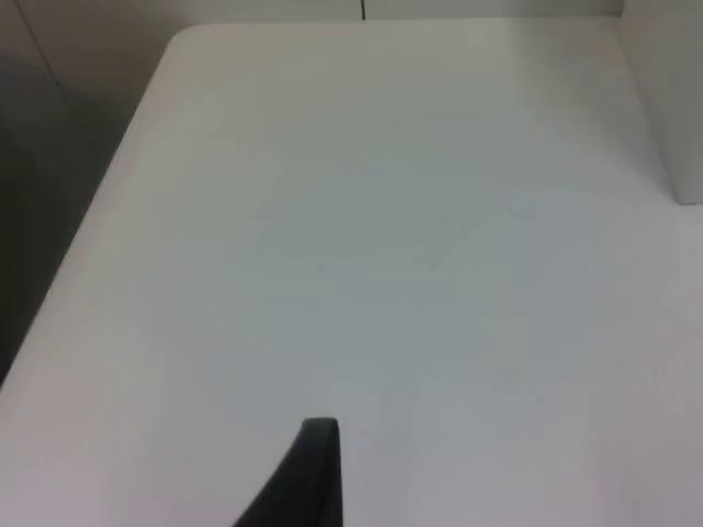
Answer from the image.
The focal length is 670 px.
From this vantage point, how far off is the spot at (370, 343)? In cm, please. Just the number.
46.7
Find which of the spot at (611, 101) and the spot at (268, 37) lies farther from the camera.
spot at (268, 37)
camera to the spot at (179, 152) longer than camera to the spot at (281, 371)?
yep
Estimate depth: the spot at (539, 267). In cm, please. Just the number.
50.1
